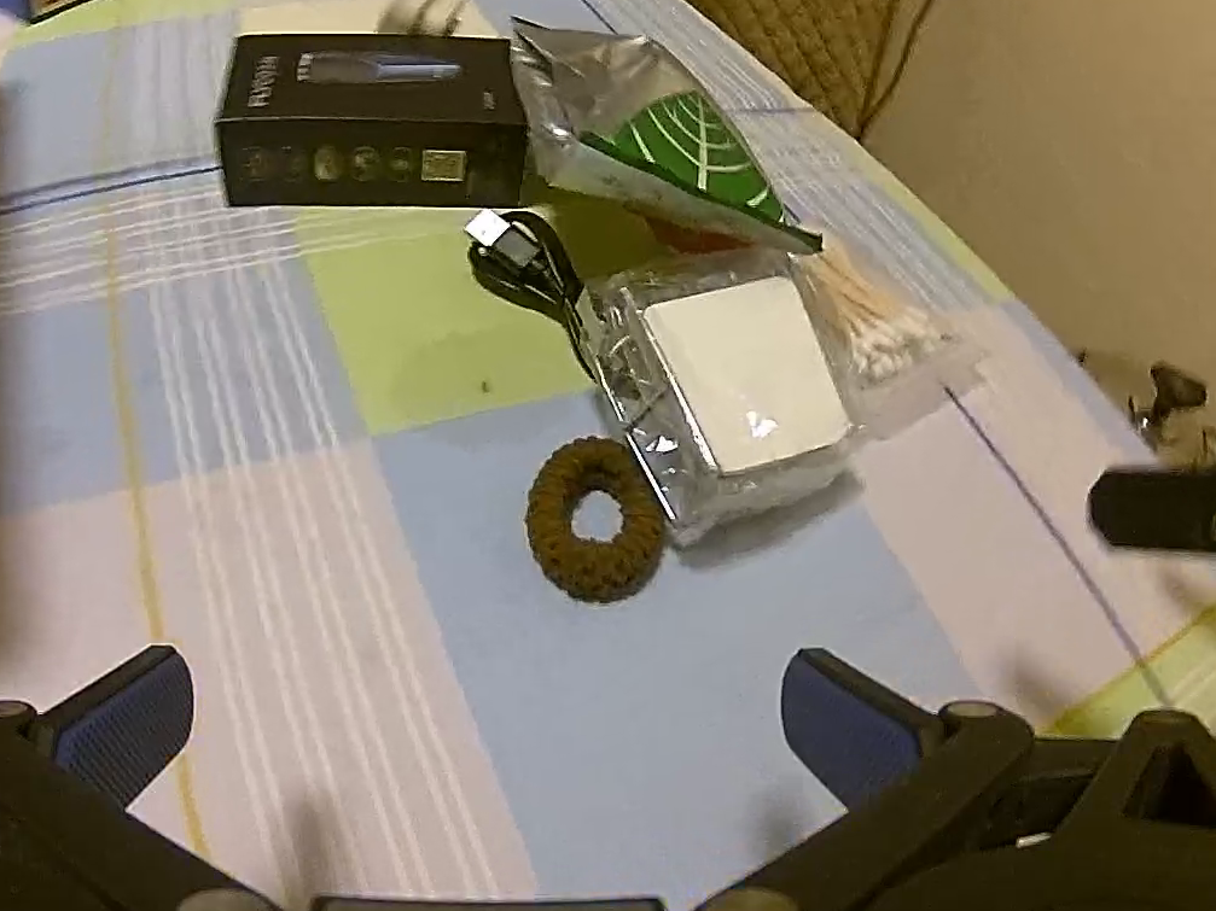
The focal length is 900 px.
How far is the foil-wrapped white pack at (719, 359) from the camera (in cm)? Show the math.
Real span ≈ 8.0 cm
Endpoints: (684, 258), (771, 506)
Span in pixels = sqrt((771 - 684)^2 + (506 - 258)^2) = 263 px
Distance = focal length * real span / span in pixels = 900 * 8.0 / 263 = 27.4 cm
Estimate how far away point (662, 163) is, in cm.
26.5
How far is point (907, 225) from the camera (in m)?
0.409
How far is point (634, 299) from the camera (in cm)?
26.6
